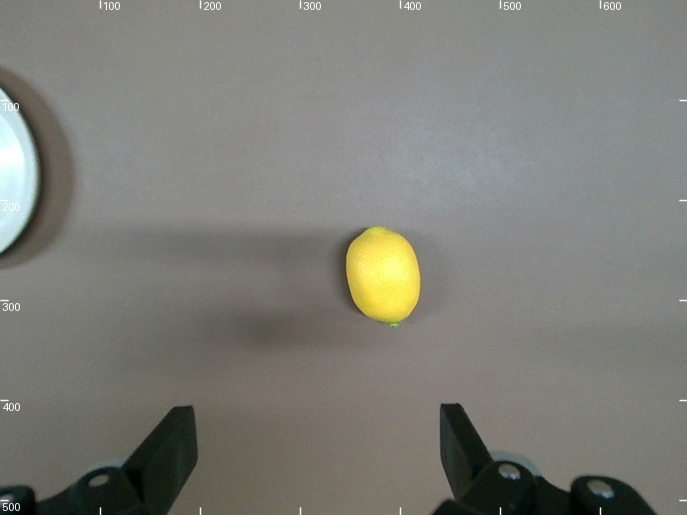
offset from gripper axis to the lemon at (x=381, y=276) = 0.042 m to the right, 0.024 m up.
